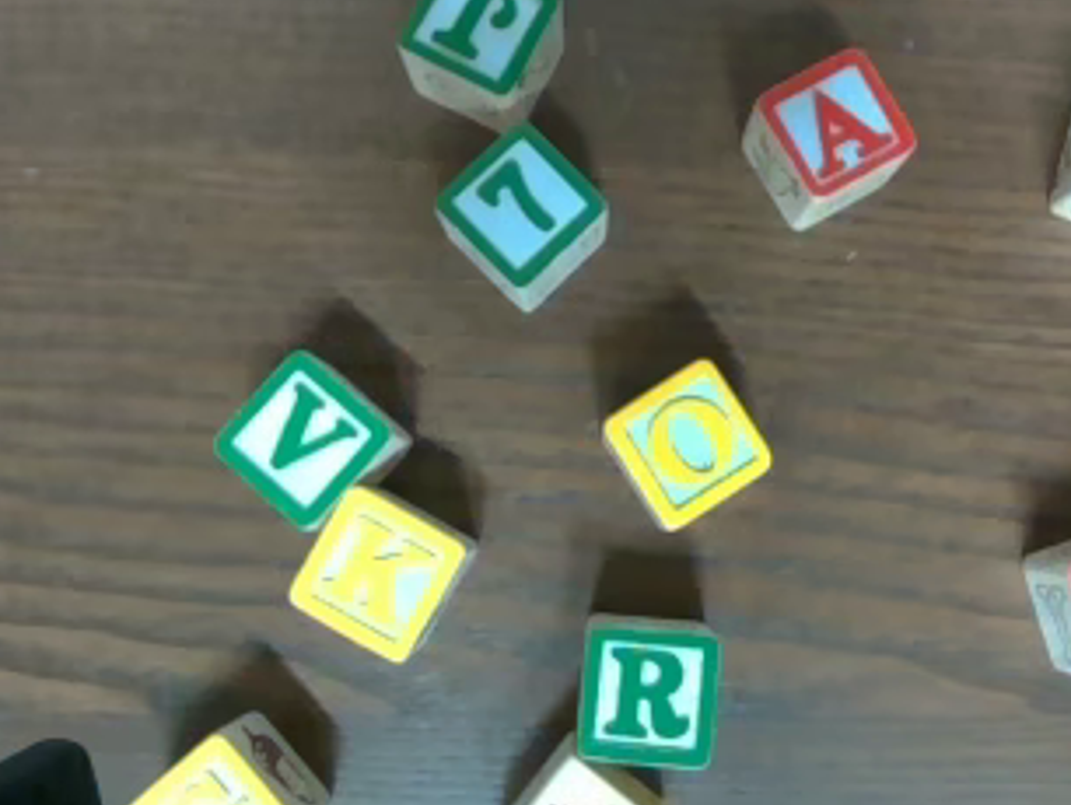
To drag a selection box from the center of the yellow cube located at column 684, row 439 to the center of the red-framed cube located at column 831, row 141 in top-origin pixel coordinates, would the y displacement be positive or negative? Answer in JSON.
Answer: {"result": "negative"}
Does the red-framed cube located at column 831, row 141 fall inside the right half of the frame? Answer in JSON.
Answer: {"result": "yes"}
